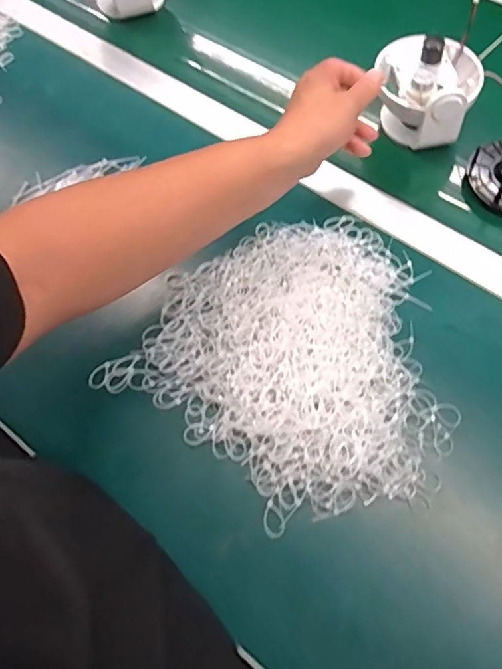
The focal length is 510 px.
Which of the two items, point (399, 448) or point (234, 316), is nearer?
point (399, 448)

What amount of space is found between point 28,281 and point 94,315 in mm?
162

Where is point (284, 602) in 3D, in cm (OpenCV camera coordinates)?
(2.9, 18.2, 41.5)

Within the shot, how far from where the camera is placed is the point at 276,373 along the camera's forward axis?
1.452 ft

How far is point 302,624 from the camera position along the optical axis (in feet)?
1.335

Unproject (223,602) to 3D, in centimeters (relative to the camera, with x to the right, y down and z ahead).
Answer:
(-1.3, 18.2, 42.3)

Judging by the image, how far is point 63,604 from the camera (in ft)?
0.984

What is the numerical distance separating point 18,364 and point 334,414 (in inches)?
11.58

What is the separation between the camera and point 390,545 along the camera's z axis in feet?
1.346

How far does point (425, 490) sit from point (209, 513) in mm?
166

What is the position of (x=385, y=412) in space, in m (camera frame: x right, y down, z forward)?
(0.113, 0.061, 0.433)

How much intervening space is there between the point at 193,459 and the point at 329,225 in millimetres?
245

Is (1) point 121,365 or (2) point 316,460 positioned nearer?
(2) point 316,460

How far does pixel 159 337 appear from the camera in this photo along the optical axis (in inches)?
19.43

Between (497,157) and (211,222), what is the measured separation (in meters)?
0.332

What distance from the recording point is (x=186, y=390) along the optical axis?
473 millimetres

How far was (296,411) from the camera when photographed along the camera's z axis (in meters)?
0.433

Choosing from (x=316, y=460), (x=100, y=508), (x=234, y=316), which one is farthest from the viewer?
(x=234, y=316)

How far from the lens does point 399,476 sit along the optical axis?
1.386ft

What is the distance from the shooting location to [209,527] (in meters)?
0.438

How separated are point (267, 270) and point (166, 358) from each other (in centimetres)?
11.7

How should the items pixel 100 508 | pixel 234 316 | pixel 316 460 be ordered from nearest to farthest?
pixel 100 508 → pixel 316 460 → pixel 234 316

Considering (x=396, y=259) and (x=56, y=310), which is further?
(x=396, y=259)
